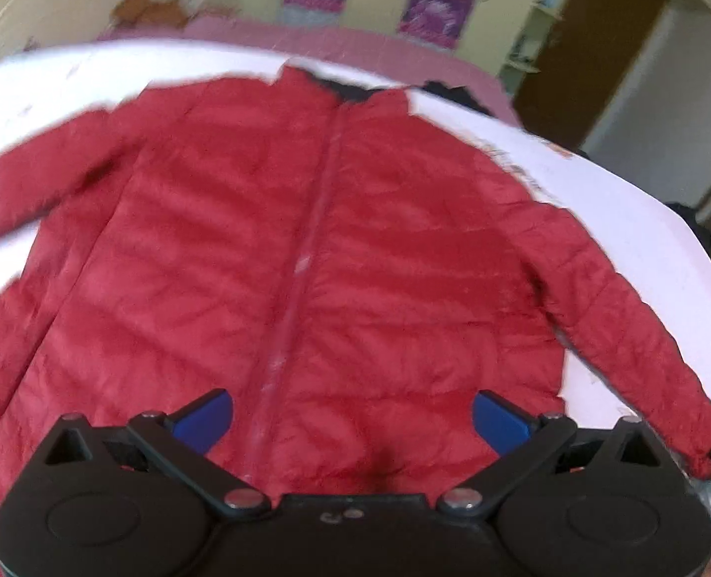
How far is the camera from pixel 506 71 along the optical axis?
2.20m

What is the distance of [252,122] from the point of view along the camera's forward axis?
349mm

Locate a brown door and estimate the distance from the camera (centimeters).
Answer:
[592, 43], 191.2 centimeters

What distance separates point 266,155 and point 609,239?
0.48 m

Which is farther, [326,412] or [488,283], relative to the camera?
[488,283]

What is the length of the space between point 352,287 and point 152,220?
0.508 ft

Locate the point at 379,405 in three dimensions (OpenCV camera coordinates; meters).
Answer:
(0.014, 0.069, 0.213)

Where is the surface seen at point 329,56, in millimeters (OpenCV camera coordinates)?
(-104, -928, 1287)

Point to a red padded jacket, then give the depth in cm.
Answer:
[289, 266], 25.4 cm

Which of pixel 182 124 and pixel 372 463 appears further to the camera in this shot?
pixel 182 124

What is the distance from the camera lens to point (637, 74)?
1.96 m

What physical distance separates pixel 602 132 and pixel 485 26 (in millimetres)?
1452

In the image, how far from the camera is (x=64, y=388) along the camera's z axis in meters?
0.16

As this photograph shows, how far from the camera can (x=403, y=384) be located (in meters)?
0.23

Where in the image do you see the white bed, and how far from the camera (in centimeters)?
(637, 207), 59.6 centimeters

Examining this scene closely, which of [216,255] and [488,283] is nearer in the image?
[216,255]

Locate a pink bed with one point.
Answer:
(314, 43)

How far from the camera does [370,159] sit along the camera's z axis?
14.12 inches

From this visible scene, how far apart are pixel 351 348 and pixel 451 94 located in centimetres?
117.1

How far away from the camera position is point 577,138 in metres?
2.59

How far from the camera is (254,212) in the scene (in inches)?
10.80
